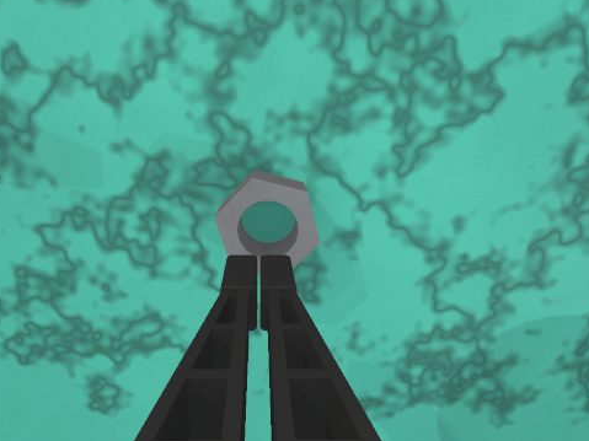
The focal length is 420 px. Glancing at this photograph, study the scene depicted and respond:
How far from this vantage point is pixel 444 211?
16.1cm

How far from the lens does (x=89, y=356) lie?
0.17 metres

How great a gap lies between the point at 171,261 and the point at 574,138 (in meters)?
0.15

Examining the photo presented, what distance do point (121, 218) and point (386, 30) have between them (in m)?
0.11

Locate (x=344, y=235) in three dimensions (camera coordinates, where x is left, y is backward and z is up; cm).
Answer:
(-1.9, -16.1, -0.6)

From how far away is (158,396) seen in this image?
17.7 centimetres

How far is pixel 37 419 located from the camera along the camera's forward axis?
7.00 inches

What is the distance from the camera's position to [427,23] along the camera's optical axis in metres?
0.14

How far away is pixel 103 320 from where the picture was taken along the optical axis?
0.17 meters

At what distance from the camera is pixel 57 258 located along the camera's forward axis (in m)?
0.16

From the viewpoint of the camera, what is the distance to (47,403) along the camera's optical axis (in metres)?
0.18

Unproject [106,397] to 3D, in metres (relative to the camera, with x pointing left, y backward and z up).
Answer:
(0.083, -0.176, -0.078)

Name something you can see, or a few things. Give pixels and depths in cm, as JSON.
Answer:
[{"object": "nut", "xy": [274, 192], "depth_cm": 13.8}]

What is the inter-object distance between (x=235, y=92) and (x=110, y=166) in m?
0.05
